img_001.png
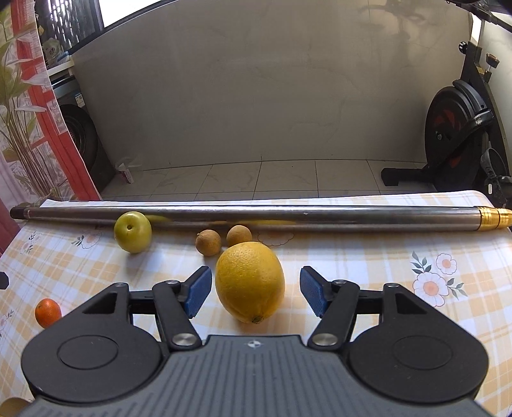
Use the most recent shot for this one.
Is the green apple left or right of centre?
Left
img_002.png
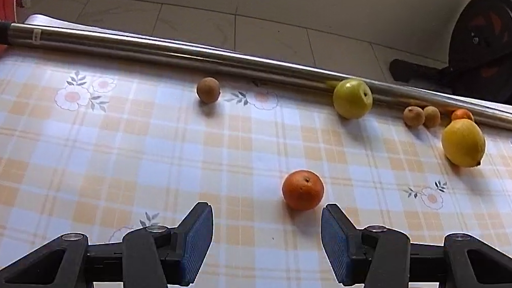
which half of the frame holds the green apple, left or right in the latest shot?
Right
